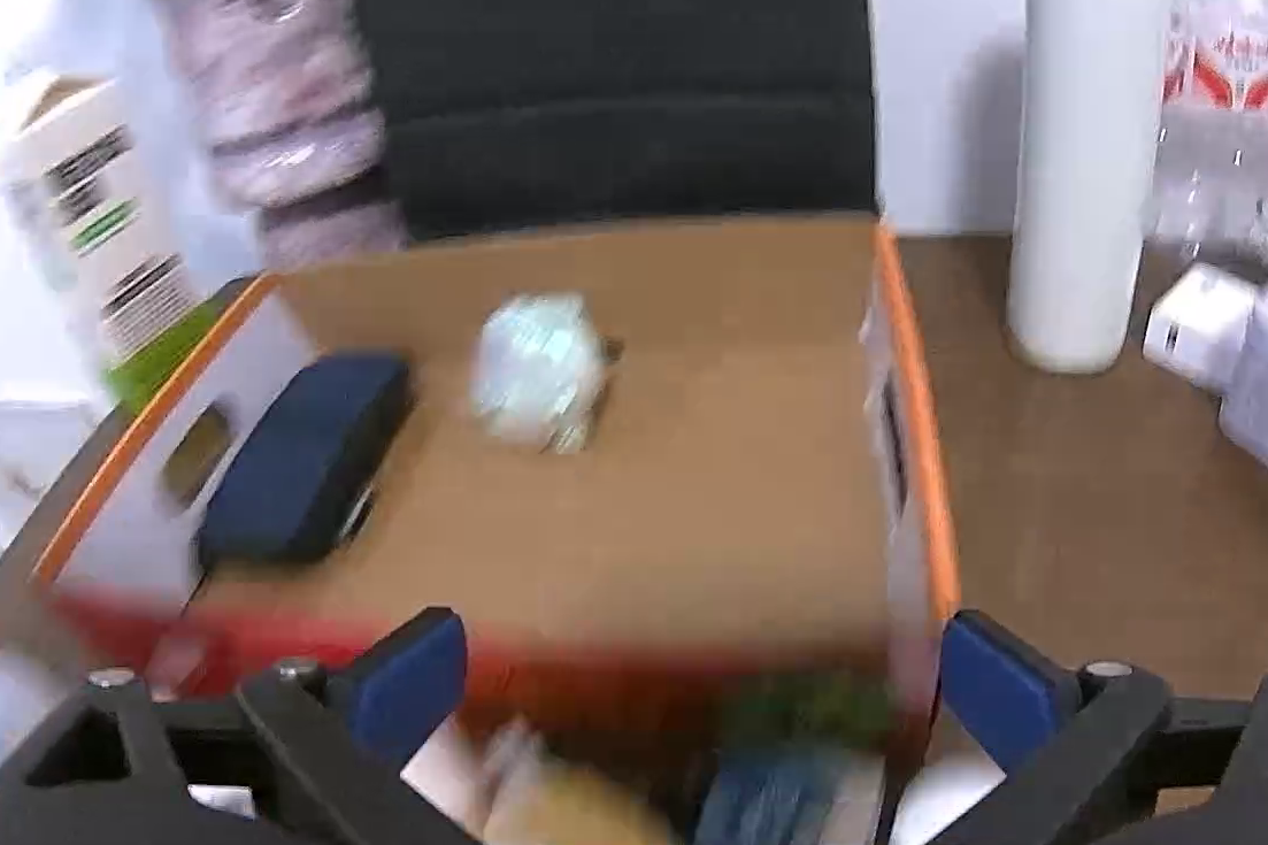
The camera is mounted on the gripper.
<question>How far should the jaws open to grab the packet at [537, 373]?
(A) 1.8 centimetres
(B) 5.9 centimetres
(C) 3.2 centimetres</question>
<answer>B</answer>
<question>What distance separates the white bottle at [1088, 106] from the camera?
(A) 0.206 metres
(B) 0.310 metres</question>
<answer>B</answer>
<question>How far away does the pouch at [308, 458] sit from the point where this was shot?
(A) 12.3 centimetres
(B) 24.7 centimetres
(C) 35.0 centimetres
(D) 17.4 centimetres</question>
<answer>C</answer>
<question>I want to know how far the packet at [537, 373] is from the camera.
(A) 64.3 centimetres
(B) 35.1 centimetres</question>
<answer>B</answer>
